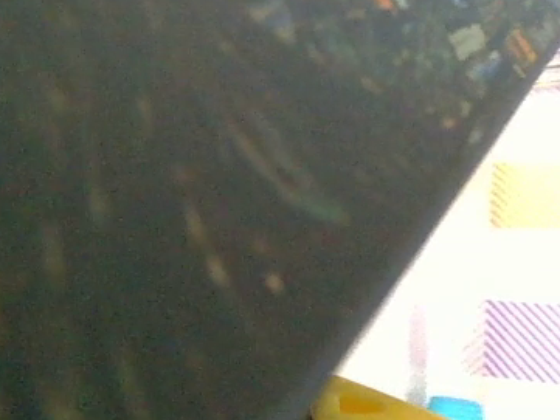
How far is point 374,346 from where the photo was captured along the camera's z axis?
379 mm

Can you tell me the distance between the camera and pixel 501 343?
716 mm

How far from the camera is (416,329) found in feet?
1.499

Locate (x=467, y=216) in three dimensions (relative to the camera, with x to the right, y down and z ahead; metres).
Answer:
(0.186, 0.006, 0.612)

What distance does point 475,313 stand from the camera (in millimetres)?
626

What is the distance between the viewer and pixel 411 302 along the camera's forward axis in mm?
447

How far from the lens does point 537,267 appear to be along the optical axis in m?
0.725

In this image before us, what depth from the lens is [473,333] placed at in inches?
24.27

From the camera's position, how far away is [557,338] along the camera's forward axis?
692mm

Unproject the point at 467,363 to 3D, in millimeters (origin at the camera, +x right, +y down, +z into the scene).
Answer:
(178, 146, 593)

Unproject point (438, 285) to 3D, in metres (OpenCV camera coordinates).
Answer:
(0.129, 0.062, 0.507)

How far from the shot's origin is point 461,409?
0.442 meters
